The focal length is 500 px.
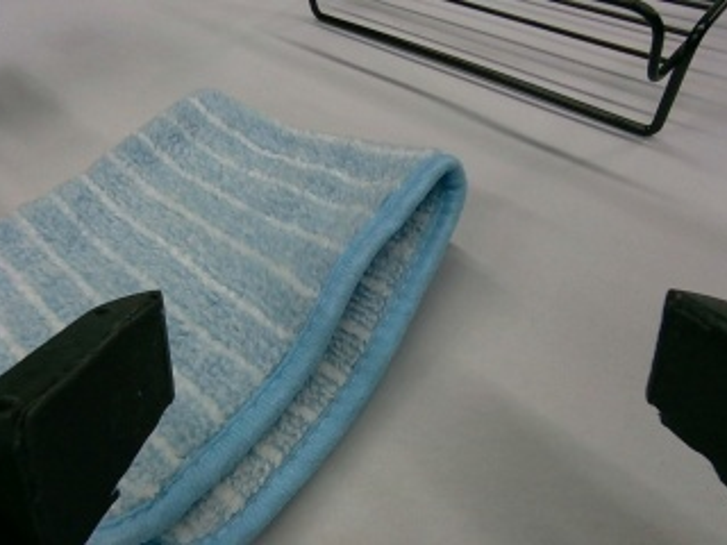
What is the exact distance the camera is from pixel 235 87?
10.15 inches

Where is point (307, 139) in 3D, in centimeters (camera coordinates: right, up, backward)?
(-2.0, 4.8, -18.0)

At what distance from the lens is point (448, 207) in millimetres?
156

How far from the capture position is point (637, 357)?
142 mm

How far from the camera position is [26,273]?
170 millimetres

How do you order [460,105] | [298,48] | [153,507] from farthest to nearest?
[298,48] > [460,105] > [153,507]

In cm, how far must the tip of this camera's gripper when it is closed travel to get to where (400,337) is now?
3.5

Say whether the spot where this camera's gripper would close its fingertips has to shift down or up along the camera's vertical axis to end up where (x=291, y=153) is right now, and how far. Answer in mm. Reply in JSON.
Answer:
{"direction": "up", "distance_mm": 50}

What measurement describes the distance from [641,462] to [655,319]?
44 millimetres

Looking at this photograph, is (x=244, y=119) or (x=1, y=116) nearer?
(x=244, y=119)

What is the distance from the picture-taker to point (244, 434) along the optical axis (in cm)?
12.7

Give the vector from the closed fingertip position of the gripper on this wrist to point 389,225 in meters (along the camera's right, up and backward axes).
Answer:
(-0.001, 0.020, -0.031)

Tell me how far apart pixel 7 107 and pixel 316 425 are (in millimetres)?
279

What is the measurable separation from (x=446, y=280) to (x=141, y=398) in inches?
4.36

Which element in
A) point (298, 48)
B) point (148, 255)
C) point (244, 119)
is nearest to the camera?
point (148, 255)

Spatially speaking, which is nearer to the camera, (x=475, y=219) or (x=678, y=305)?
(x=678, y=305)

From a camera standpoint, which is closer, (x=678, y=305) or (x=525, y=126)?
(x=678, y=305)

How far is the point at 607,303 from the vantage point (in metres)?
0.153

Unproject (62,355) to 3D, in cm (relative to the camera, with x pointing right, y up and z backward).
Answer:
(-4.1, -1.1, -6.7)

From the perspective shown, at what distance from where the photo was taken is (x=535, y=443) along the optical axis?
13.2 cm

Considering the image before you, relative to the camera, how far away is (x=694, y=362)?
77 millimetres

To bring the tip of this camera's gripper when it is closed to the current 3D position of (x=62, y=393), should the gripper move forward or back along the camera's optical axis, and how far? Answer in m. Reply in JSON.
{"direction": "back", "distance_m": 0.051}

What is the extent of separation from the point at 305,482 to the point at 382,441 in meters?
0.024

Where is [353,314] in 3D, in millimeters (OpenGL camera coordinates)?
(-3, -12, -146)

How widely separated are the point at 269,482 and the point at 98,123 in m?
0.219

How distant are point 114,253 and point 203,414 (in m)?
0.074

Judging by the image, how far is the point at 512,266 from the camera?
16.6cm
